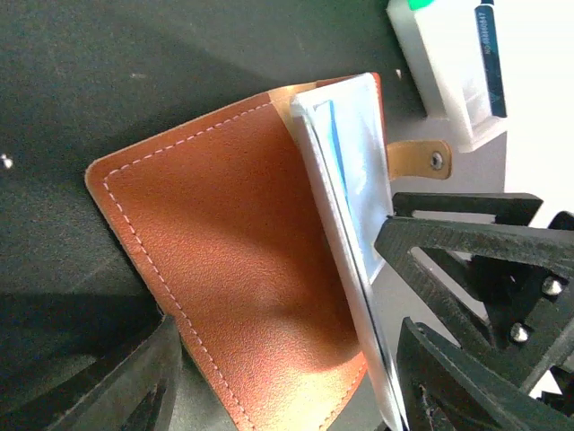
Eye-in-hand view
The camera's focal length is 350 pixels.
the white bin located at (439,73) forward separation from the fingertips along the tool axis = 0.138 meters
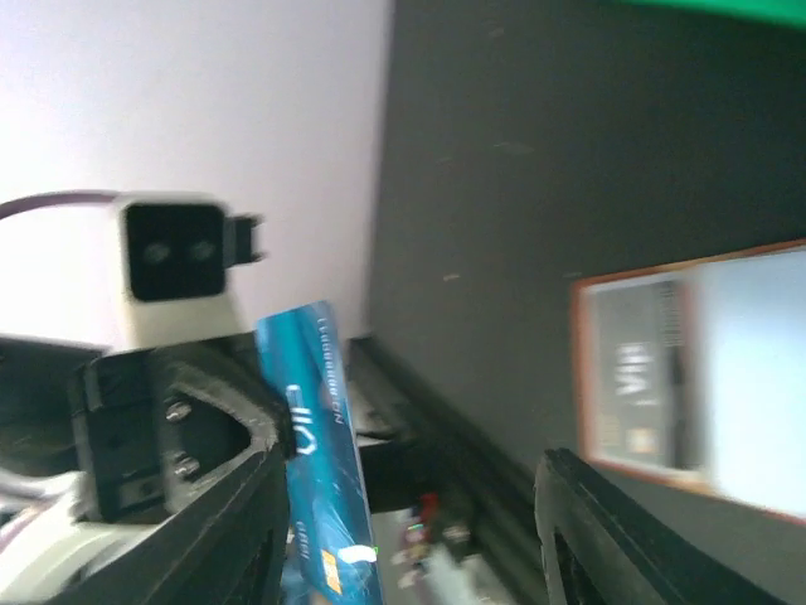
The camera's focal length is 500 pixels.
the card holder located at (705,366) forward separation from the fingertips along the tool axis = 0.109 meters
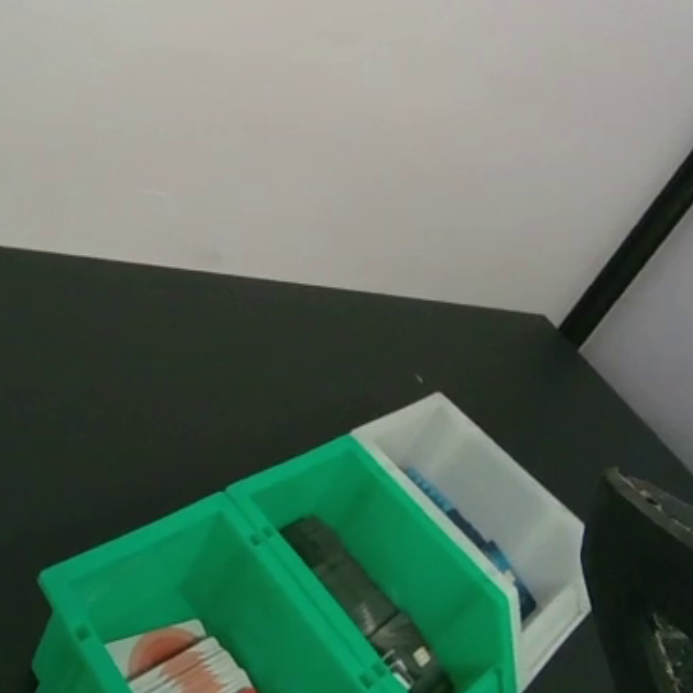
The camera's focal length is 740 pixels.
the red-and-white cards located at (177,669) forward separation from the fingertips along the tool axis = 0.185 meters
